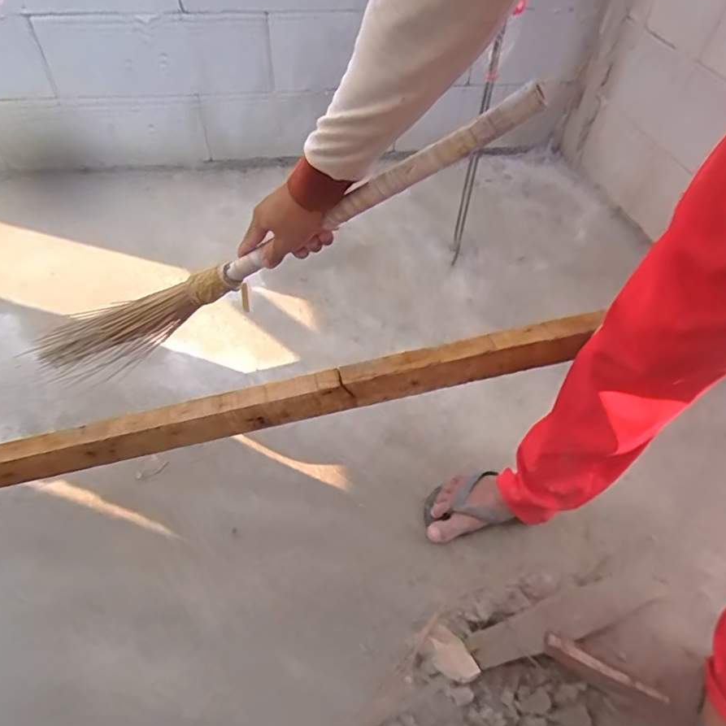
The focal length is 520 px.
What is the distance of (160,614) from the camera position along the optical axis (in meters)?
0.78

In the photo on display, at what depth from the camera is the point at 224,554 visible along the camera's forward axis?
33.13 inches

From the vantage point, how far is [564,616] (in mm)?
767

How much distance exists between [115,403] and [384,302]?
67.8cm

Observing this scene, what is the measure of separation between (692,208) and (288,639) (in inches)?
29.83

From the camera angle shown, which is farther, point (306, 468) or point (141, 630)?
point (306, 468)

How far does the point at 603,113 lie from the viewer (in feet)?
5.06

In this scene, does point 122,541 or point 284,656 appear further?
point 122,541

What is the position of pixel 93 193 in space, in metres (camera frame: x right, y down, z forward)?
(-0.791, -0.493, 1.528)

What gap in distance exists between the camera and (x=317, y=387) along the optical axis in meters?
0.70

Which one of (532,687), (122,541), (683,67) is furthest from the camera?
(683,67)

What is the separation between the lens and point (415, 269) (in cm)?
145.7

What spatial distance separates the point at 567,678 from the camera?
721mm

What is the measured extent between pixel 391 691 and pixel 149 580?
0.41 metres

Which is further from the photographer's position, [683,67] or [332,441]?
[683,67]

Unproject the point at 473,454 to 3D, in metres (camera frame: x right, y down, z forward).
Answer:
(0.218, 0.182, 1.012)

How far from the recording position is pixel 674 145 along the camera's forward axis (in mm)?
1386

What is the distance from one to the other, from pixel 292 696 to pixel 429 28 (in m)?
0.79

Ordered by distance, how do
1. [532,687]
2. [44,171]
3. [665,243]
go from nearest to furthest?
1. [665,243]
2. [532,687]
3. [44,171]

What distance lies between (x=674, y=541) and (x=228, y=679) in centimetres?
77.0

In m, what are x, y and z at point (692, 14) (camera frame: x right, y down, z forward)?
(0.773, -0.818, 1.242)

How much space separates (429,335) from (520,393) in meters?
0.26

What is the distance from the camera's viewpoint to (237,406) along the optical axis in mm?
701
